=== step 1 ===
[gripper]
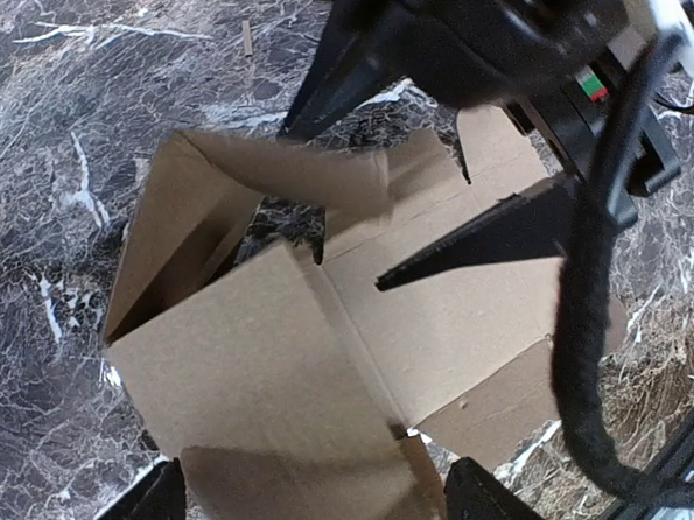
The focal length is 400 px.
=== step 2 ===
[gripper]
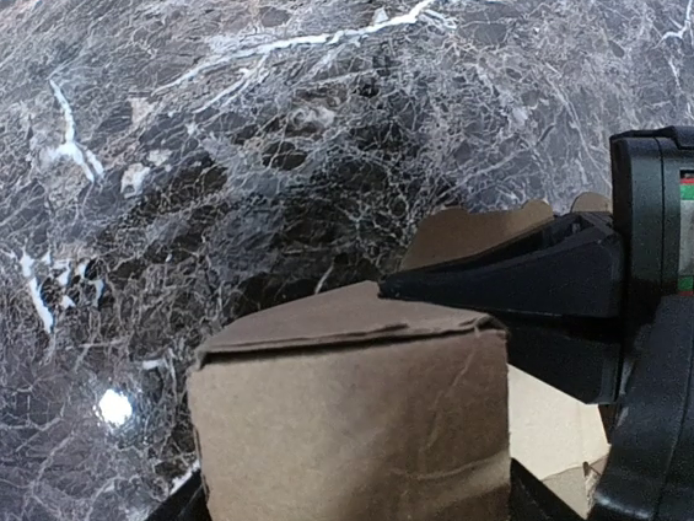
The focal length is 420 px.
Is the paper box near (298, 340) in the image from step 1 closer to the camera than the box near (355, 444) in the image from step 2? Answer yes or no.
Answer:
no
